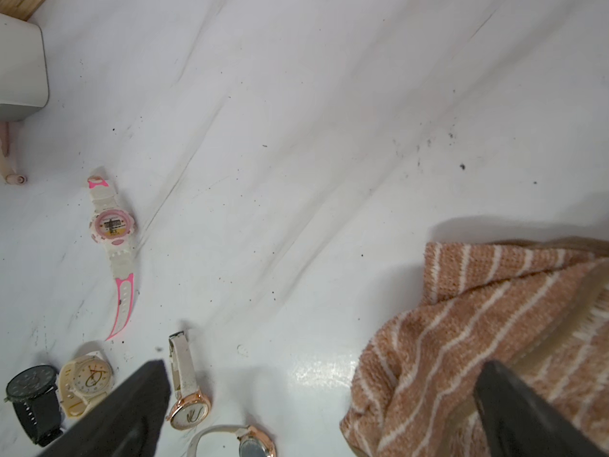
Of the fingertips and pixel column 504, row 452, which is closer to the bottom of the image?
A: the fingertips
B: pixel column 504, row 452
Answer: B: pixel column 504, row 452
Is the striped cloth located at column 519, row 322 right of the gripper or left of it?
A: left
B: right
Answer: B: right
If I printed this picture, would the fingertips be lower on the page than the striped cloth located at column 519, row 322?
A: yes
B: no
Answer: A: yes
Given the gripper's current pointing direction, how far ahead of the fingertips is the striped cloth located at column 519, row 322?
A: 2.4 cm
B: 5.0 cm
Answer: B: 5.0 cm
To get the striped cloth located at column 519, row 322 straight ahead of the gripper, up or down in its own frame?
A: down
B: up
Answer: A: down
